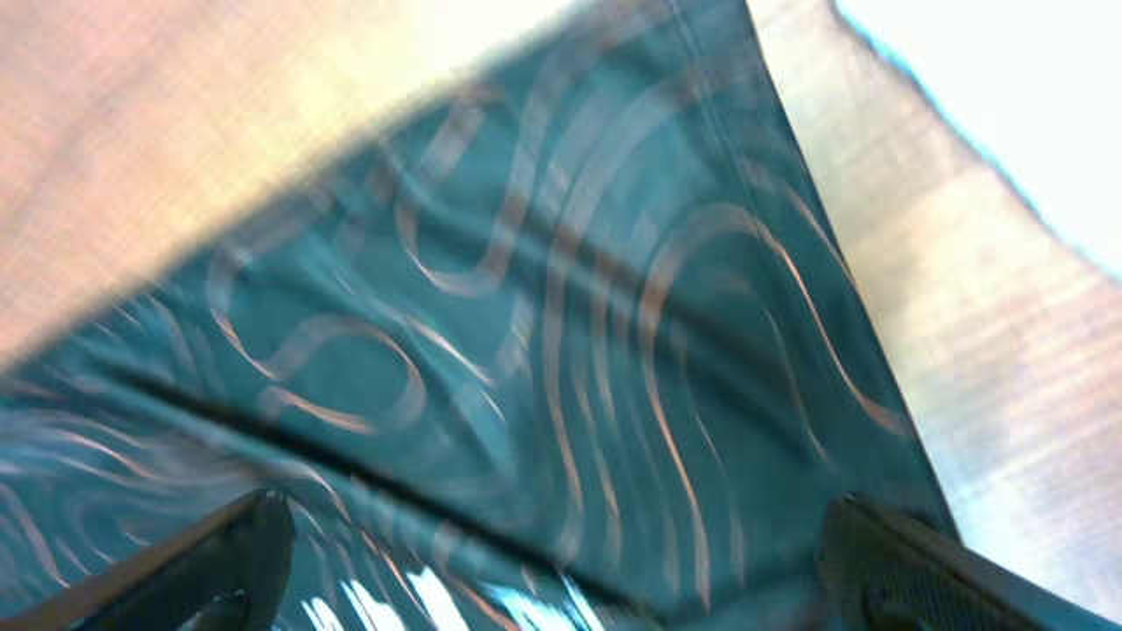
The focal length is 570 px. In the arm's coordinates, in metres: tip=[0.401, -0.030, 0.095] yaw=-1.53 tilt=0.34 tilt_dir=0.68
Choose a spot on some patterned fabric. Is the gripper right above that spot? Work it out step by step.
Patterned fabric: at (519, 344)
Spot straight below the gripper: (619, 371)
Gap right in the image ≈ -0.036 m
Gap up in the image ≈ 0.007 m
Image right, in the arm's axes = (cos(yaw), sin(yaw)) = (cos(-1.53), sin(-1.53)) = (0.041, -0.999)
Image up, in the arm's axes = (-sin(yaw), cos(yaw)) = (0.999, 0.041)
Move = gap right · image right + gap up · image up = -0.036 · (0.041, -0.999) + 0.007 · (0.999, 0.041) = (0.006, 0.036) m
Target = tip + move = (0.401, -0.030) + (0.006, 0.036) = (0.407, 0.006) m
Distance to move = √(0.006² + 0.036²) = 0.036 m
Lined up (within 0.02 m)? 0.036 ≥ 0.02, so no
